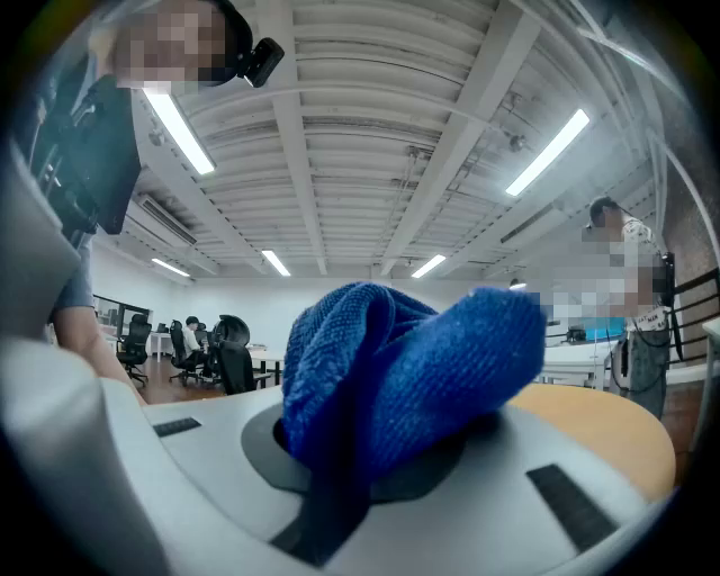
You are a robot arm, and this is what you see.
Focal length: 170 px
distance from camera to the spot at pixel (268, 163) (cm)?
161.2 cm.
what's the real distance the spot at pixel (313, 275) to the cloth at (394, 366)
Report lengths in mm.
4211 mm.
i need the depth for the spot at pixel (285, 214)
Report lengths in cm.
252.0 cm.
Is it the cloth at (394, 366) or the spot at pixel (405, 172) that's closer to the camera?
The cloth at (394, 366).
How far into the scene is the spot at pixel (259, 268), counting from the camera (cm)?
377.1 cm.
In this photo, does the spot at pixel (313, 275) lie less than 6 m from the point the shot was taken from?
Yes.
